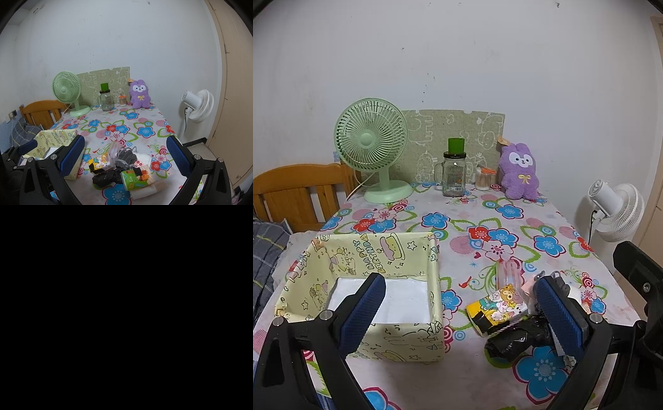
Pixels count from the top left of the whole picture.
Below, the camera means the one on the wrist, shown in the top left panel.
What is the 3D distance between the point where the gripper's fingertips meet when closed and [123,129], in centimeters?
33.4

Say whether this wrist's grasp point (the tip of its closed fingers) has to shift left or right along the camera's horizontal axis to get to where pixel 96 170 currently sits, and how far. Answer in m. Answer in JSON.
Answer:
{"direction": "left", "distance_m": 0.085}

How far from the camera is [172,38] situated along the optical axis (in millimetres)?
584

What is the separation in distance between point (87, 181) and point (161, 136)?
32.7cm

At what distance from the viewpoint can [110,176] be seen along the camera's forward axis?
0.197m

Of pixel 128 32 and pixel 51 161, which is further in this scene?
pixel 128 32

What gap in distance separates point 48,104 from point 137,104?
2.802 ft

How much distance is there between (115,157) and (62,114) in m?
0.803

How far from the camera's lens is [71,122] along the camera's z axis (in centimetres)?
55.7

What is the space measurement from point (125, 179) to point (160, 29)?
3.051ft

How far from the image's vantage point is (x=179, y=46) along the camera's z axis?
0.612 m

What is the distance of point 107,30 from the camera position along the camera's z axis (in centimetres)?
56.5

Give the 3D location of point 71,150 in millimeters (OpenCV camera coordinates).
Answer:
(-51, 40, 76)

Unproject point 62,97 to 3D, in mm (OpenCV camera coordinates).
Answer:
(-412, -72, 532)

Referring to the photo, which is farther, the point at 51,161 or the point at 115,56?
the point at 115,56

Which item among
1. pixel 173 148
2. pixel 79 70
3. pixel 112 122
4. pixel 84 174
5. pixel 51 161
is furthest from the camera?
pixel 79 70

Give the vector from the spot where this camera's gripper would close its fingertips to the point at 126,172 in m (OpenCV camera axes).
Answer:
(0.002, 0.119, 0.067)

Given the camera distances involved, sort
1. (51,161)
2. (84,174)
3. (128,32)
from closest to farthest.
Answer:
1. (51,161)
2. (84,174)
3. (128,32)

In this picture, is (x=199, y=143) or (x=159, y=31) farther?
(x=199, y=143)

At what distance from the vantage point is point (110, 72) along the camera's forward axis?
0.707 metres

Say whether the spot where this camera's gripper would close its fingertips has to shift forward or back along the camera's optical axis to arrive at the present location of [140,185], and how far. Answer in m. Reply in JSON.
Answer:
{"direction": "forward", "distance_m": 0.046}

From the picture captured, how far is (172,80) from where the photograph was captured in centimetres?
73.1

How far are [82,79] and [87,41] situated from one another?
0.314 metres

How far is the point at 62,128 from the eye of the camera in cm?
49.2

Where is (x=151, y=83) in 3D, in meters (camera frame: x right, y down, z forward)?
(0.206, -0.199, 0.742)

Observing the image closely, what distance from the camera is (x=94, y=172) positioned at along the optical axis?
229 millimetres

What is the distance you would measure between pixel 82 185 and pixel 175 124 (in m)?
0.953
